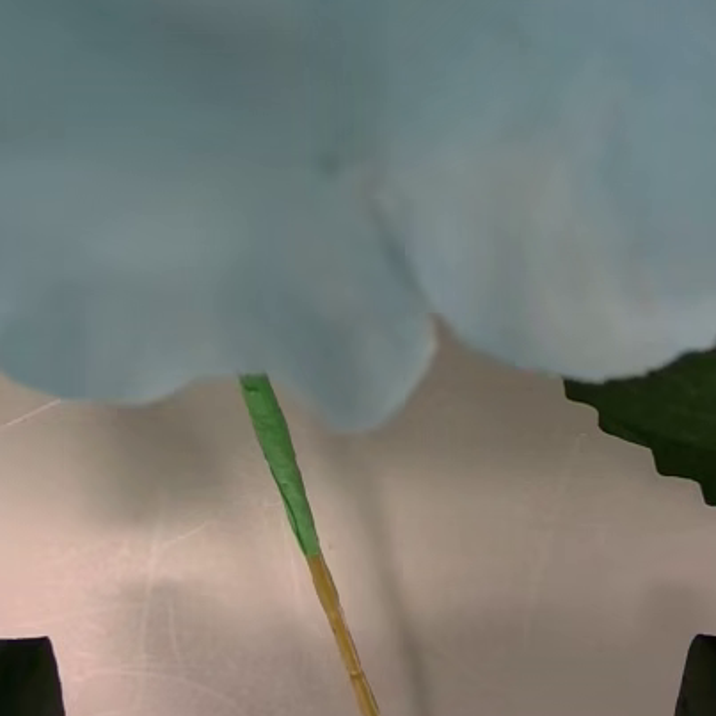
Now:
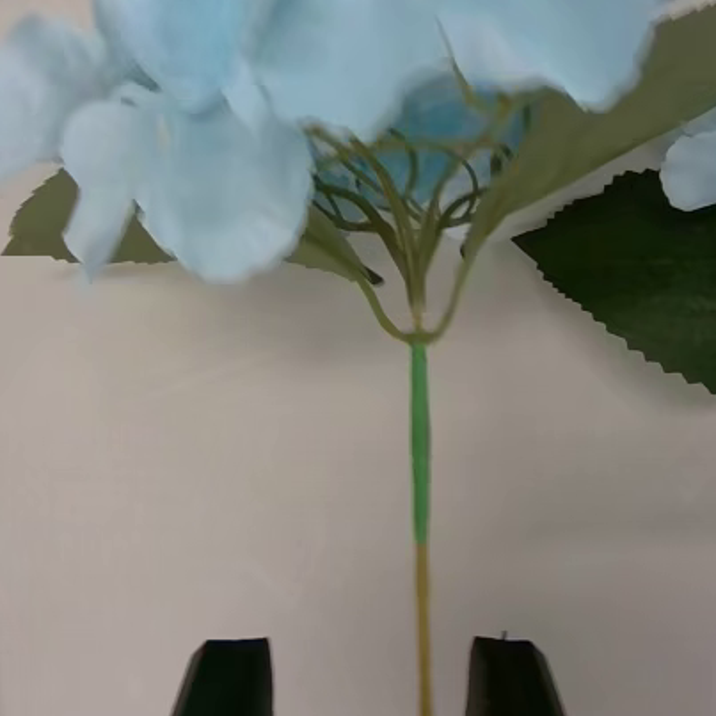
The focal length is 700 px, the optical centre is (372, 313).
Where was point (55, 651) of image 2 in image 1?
out of view
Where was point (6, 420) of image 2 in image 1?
out of view
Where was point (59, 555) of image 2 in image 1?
out of view
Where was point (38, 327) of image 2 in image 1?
out of view
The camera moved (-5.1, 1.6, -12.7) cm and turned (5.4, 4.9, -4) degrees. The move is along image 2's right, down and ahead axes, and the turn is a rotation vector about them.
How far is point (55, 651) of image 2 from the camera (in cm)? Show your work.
Match in image 1: out of view, so can't triangulate
Estimated depth ≈ 25.1 cm
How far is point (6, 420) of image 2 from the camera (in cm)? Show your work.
Match in image 1: out of view, so can't triangulate
Estimated depth ≈ 23.7 cm
